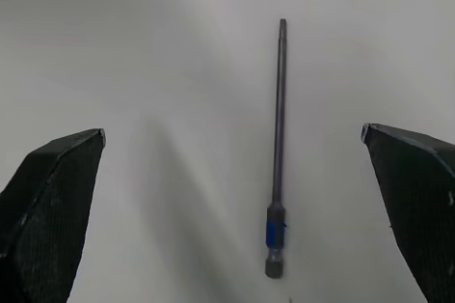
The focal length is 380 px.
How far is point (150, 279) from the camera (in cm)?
13.6
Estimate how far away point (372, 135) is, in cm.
9.8
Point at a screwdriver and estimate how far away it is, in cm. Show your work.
Position in the image: (275, 215)
Edge pixels: (274, 278), (280, 19)
Apparent size = √((280 - 274)² + (278 - 19)²) = 259 px
True size ≈ 9.6 cm
Depth = focal length × true size / apparent size = 380 × 9.6 / 259 = 14.1 cm
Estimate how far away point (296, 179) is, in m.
0.14
